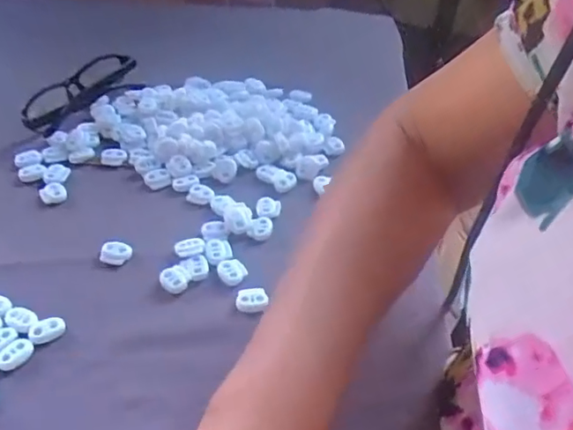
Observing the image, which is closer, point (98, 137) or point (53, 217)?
point (53, 217)

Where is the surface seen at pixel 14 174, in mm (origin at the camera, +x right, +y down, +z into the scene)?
(-232, -35, 483)

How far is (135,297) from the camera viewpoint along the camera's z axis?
394mm

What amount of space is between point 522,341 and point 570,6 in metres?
0.146

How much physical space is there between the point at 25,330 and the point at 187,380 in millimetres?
114

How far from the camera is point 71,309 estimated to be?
0.383 metres

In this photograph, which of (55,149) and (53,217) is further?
(55,149)

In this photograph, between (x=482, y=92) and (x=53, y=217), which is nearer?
(x=482, y=92)

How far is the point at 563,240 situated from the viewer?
0.659ft

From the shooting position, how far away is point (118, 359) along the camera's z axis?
35.6 centimetres

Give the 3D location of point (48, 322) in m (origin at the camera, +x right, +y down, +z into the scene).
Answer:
(-0.155, 0.070, 0.369)

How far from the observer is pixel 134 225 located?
0.437 meters

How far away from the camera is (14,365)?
0.350 meters

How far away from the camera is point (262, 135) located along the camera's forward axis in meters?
0.507

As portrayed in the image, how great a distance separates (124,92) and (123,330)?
284 millimetres

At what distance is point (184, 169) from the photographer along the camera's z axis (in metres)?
0.481

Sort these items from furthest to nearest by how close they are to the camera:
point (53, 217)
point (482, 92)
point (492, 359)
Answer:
point (53, 217), point (482, 92), point (492, 359)

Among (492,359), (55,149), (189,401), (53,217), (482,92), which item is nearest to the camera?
(492,359)

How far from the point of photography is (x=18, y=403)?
33.2 cm

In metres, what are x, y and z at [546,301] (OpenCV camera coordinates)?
(0.091, 0.030, 0.197)

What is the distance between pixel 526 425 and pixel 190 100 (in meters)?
0.422

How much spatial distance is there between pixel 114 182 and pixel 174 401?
0.218m

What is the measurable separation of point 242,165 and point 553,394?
1.125ft
